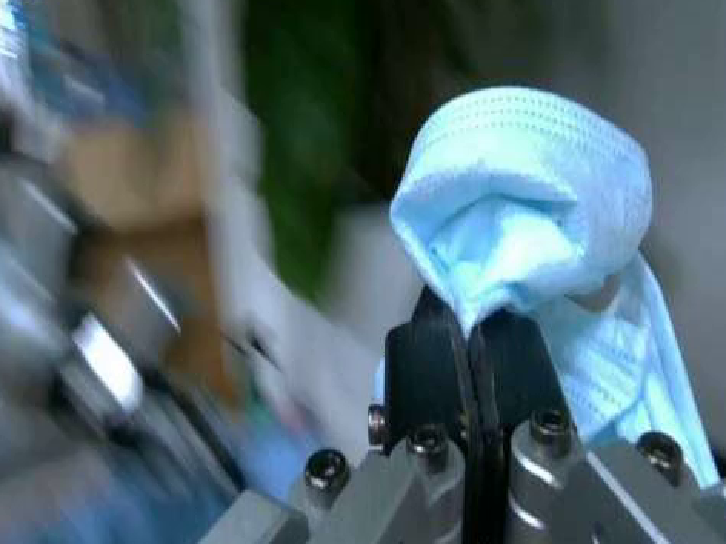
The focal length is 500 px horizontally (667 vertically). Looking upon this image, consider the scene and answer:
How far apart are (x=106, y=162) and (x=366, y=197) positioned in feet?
2.517

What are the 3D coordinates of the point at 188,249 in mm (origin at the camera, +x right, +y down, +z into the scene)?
(-416, -39, 1233)

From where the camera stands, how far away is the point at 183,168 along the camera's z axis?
3.856ft

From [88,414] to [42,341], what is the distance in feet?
0.186

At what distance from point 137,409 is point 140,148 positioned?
2.750 feet

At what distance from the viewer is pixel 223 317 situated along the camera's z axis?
1.282 meters

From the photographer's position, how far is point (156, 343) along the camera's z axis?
0.449 meters

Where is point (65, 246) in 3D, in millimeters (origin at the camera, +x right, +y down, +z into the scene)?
(-236, -15, 414)

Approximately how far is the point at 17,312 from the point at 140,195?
76.1cm

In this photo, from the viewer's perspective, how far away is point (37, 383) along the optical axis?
426mm

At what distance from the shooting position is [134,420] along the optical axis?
0.432 metres

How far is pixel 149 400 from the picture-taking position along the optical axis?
1.427 ft

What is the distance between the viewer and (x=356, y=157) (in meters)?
0.564

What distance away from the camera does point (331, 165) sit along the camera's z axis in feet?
1.746

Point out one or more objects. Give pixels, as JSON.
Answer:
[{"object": "bunched light-blue face mask", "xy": [528, 199]}]
